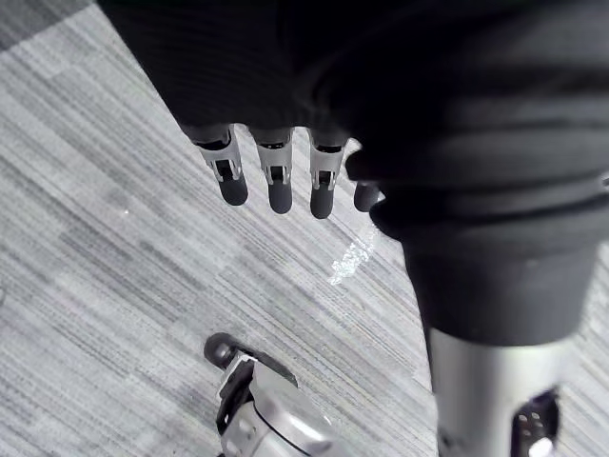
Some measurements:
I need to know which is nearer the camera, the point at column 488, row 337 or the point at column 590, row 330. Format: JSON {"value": "point at column 488, row 337"}
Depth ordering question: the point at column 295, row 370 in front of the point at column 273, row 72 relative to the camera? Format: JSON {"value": false}
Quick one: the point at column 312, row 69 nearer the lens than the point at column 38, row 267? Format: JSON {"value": true}
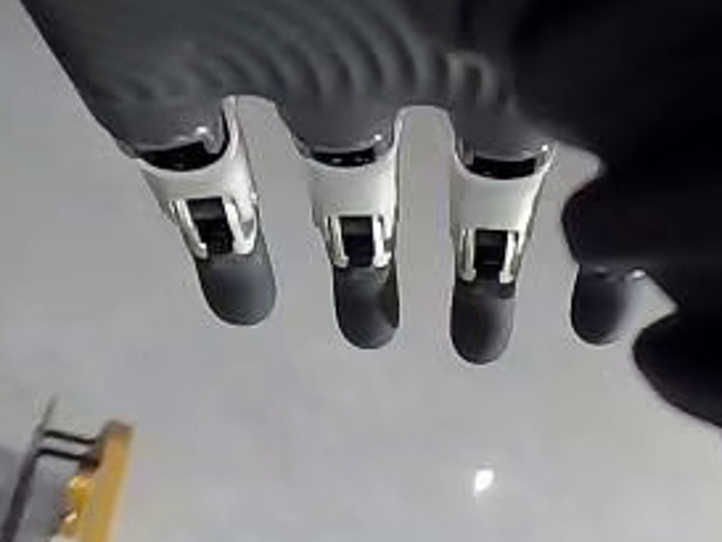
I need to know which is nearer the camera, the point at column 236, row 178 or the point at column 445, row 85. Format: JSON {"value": "point at column 445, row 85"}
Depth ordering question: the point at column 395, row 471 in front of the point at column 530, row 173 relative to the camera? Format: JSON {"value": false}
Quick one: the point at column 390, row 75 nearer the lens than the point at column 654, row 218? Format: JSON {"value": false}
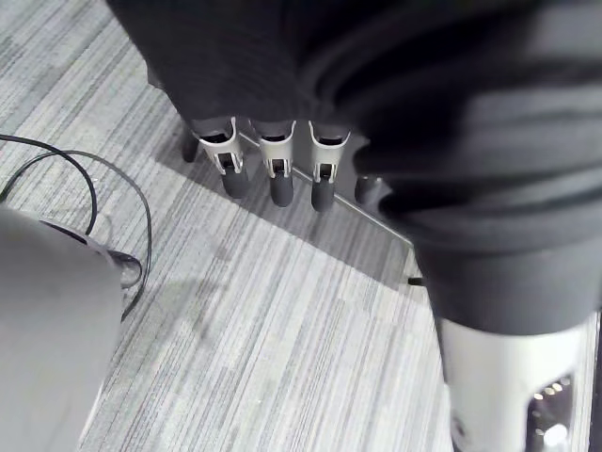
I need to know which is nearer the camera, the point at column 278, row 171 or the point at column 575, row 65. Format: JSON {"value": "point at column 575, row 65"}
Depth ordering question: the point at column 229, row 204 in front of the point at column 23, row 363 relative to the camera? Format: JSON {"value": false}
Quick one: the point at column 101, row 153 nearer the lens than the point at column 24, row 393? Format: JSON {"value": false}
